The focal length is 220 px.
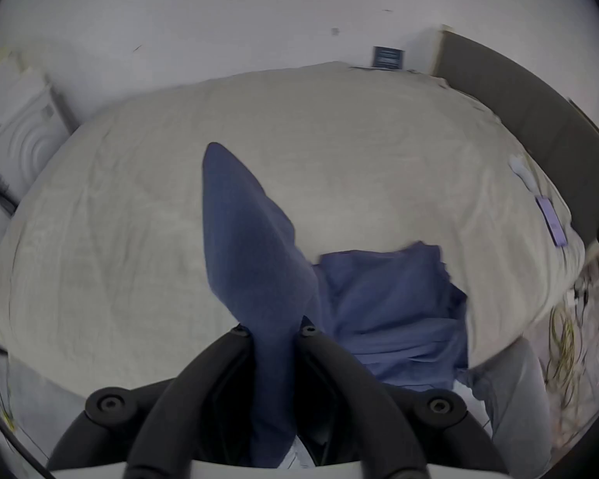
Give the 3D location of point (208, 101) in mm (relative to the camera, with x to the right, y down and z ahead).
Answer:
(-299, -464, 600)

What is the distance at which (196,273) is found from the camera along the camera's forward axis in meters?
0.30

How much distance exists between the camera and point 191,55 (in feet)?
2.32

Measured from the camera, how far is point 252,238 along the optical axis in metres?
0.11

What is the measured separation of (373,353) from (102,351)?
388 mm

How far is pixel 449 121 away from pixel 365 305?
671 mm

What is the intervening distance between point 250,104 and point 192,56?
0.60 meters

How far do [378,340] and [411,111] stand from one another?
652 mm

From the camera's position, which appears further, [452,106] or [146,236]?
[452,106]

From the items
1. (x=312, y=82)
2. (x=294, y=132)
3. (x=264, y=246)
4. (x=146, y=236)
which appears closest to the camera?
(x=264, y=246)

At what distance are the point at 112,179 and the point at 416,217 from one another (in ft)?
2.25

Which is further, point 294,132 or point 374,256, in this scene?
point 294,132

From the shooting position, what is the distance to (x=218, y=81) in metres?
0.73

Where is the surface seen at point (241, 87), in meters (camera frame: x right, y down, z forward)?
(-0.202, -0.559, 0.661)

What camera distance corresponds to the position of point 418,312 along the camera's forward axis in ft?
0.83

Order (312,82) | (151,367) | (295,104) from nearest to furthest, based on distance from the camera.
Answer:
1. (151,367)
2. (295,104)
3. (312,82)

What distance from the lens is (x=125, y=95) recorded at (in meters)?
0.76

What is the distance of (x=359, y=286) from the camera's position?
0.27 metres

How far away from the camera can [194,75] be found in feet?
2.62

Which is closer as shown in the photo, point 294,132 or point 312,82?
point 294,132

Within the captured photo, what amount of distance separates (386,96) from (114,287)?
899 millimetres

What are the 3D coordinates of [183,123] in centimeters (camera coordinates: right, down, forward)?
(-33.4, -33.6, 52.0)

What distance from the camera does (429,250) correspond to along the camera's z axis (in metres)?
0.31
